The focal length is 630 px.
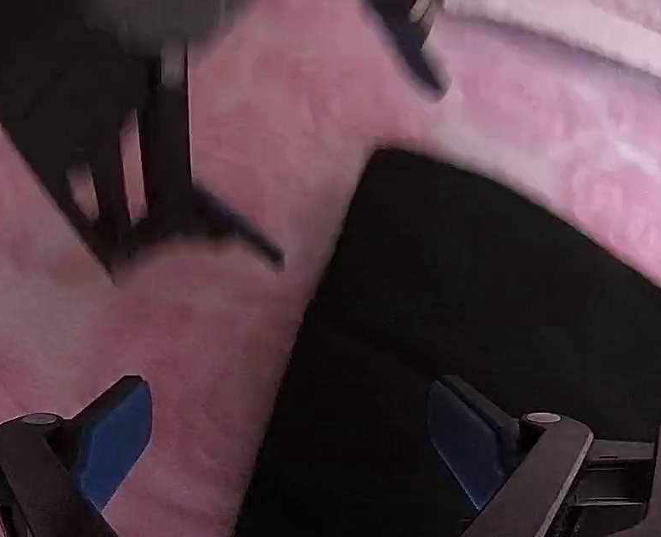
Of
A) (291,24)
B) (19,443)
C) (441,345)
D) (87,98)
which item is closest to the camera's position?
(19,443)

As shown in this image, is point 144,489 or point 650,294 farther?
point 650,294

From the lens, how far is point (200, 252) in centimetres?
24.2

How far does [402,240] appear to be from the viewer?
0.27 meters

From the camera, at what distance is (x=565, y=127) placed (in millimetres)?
392

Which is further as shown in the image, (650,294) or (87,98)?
(650,294)

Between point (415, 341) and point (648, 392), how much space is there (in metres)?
0.11

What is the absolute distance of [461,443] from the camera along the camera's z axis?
4.42 inches

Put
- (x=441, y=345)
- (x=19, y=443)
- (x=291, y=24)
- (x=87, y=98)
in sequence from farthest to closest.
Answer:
(x=291, y=24) > (x=441, y=345) > (x=87, y=98) > (x=19, y=443)

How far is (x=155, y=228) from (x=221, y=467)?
3.54 inches

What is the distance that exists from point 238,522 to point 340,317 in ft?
0.29

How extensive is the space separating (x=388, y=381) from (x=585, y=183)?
0.20 meters

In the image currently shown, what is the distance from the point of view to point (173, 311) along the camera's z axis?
0.22 meters

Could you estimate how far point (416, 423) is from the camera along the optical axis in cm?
21.6

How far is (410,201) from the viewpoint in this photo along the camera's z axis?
0.958ft

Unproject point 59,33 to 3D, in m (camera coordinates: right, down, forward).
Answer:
(-0.076, -0.066, 0.156)

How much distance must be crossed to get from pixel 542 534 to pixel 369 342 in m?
0.17

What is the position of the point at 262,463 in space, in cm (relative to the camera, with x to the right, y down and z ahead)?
(-2.1, 6.3, 19.4)

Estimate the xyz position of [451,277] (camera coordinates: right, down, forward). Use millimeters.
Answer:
(52, 4, 267)

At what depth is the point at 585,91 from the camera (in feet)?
1.45

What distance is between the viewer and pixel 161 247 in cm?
23.4

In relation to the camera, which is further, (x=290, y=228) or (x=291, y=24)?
(x=291, y=24)

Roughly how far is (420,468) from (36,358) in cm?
13.4
